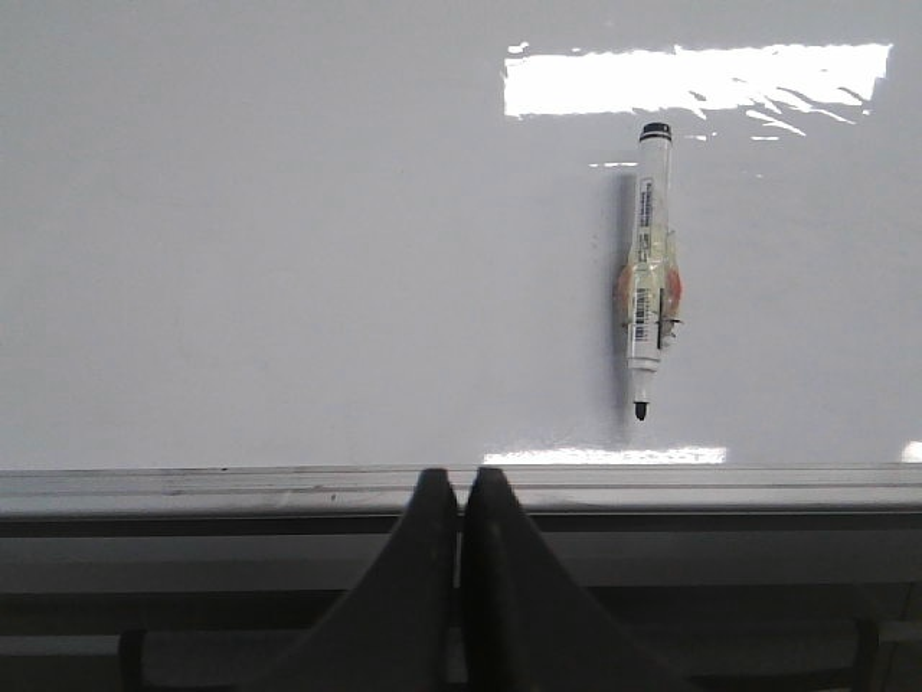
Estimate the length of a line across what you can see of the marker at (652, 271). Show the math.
Physical size ≈ 2.6 cm
Edge pixels: (623, 271), (677, 271)
Size in pixels = 677 - 623 = 54 px
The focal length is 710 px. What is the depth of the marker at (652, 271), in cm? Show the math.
Depth = focal length * physical size / size in pixels = 710 * 2.6 / 54 = 34.2 cm
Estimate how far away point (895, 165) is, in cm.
36.0
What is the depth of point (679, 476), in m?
0.319
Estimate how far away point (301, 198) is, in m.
0.353
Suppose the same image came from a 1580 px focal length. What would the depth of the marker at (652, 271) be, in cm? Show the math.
Depth = focal length * physical size / size in pixels = 1580 * 2.6 / 54 = 76.1 cm
